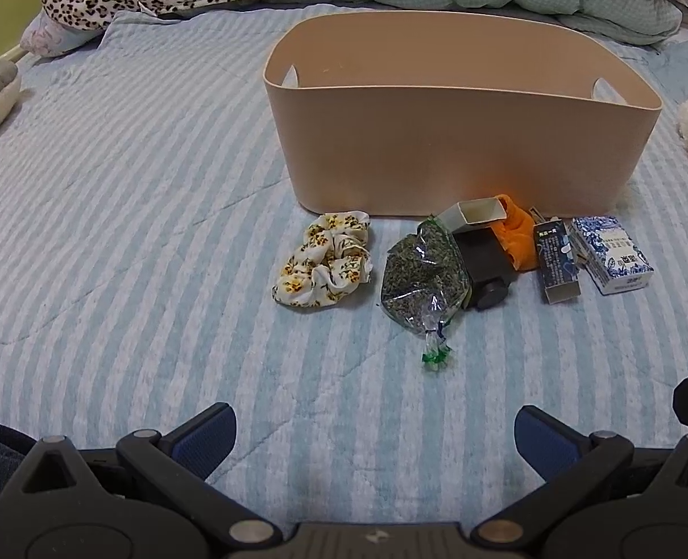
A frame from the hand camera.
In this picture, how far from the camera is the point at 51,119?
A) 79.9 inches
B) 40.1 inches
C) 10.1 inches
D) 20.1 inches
D
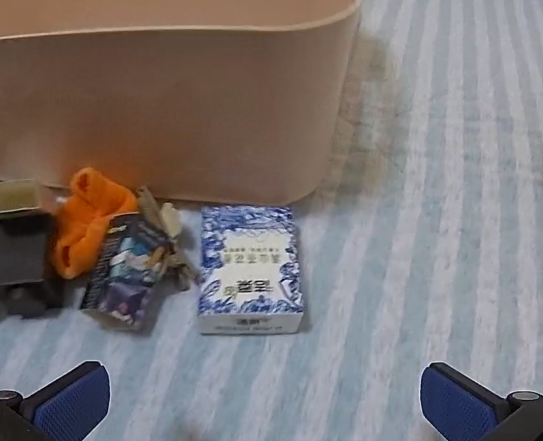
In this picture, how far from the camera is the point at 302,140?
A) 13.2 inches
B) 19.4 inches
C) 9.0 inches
C
